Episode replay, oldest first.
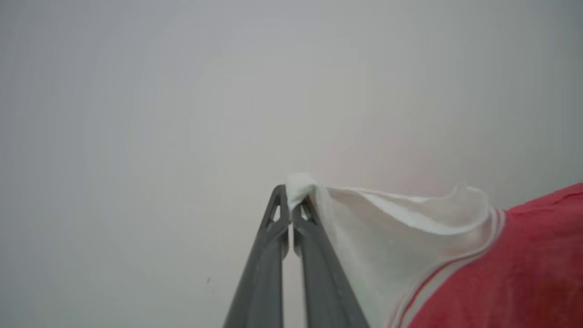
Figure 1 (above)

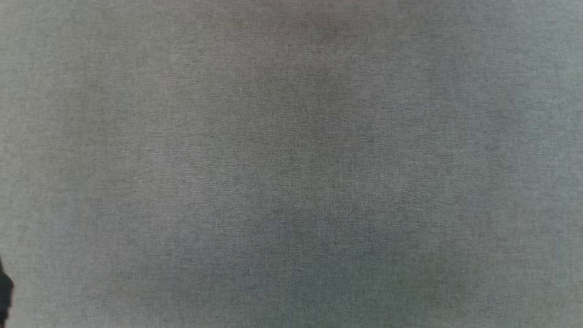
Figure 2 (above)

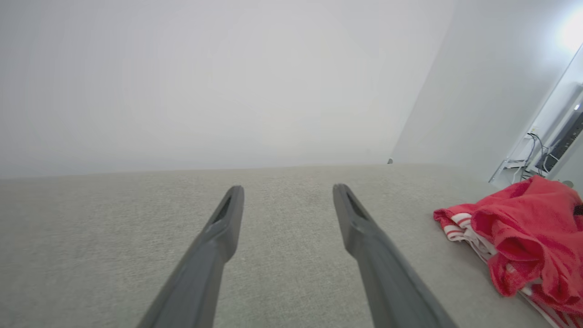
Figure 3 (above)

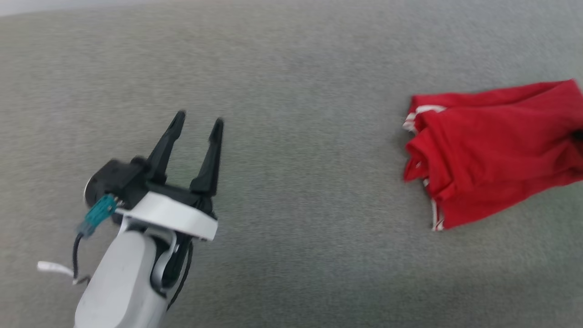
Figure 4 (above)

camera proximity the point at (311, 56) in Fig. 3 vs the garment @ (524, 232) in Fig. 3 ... the garment @ (524, 232) in Fig. 3
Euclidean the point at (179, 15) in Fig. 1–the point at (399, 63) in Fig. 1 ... 14 inches
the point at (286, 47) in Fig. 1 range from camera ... 14 inches
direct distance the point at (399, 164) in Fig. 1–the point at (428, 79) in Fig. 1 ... 6 inches
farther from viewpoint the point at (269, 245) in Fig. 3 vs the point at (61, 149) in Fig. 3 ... the point at (61, 149) in Fig. 3
